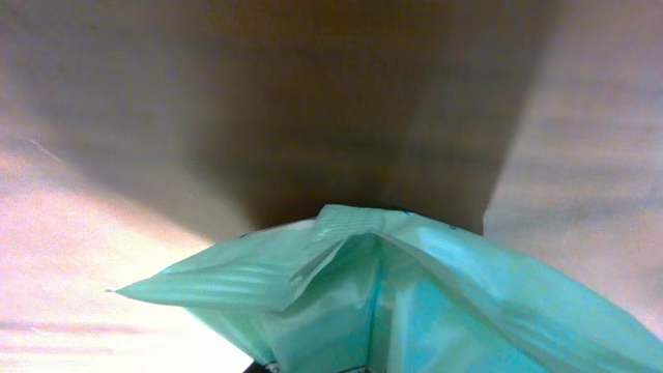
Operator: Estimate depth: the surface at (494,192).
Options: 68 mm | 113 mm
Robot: 68 mm
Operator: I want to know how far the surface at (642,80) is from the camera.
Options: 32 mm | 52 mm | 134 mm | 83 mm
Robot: 52 mm
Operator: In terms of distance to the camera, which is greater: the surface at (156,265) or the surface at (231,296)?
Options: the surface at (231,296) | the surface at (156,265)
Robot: the surface at (156,265)
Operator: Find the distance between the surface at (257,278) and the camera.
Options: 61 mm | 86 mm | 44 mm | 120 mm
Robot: 61 mm
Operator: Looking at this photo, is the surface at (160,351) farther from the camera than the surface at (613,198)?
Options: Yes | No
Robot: Yes
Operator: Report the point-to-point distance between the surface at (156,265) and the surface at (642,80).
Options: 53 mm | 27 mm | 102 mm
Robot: 102 mm
